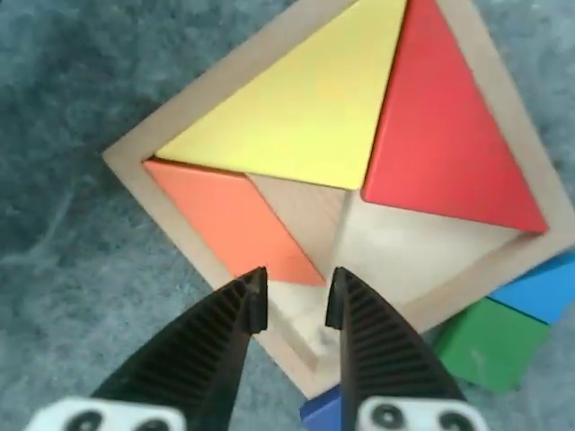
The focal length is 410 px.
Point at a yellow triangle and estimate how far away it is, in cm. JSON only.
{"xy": [300, 123], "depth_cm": 13.0}
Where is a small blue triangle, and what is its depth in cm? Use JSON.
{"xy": [544, 291], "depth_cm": 15.6}
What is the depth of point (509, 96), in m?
0.13
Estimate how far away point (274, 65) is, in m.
0.13
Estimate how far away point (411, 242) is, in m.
0.15
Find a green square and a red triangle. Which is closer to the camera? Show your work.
Green square: at (486, 346), depth ≈ 16.2 cm
Red triangle: at (444, 162), depth ≈ 13.5 cm
Compare the depths: 13.5 < 16.2
Closer to the camera: red triangle
